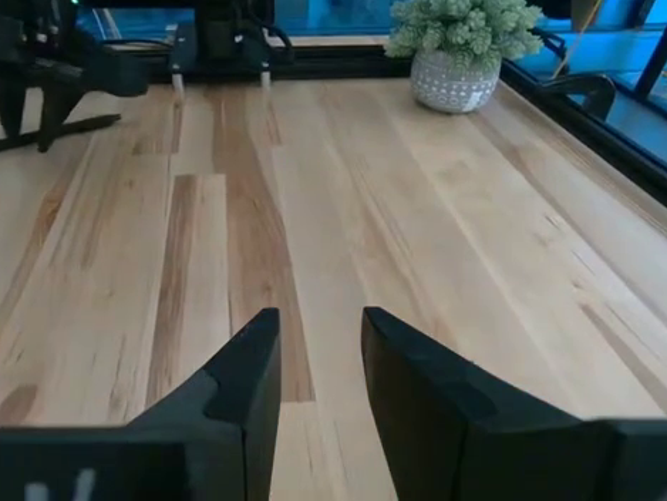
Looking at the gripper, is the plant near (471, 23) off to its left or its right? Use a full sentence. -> From the hand's current position, the plant near (471, 23) is to the right.
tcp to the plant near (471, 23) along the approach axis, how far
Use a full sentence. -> Ignoring sideways offset, the plant near (471, 23) is ahead of the fingertips along the approach axis by 378 mm.
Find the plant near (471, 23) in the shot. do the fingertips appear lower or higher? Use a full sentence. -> The fingertips are lower in the shot.
